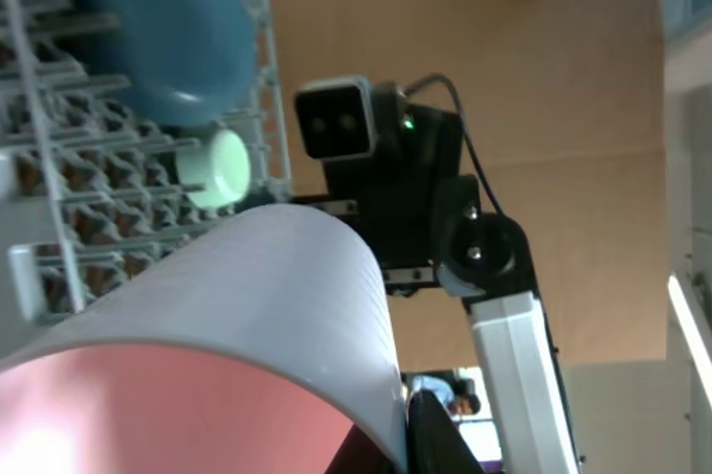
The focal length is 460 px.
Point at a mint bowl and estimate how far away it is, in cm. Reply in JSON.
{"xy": [218, 160], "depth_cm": 57.2}
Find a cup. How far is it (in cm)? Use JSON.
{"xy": [232, 322], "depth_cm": 6.2}
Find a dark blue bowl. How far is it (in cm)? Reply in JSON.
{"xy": [192, 56], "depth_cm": 47.9}
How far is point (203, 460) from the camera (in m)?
0.110
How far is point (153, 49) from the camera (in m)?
0.452
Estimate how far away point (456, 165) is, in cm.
34.8
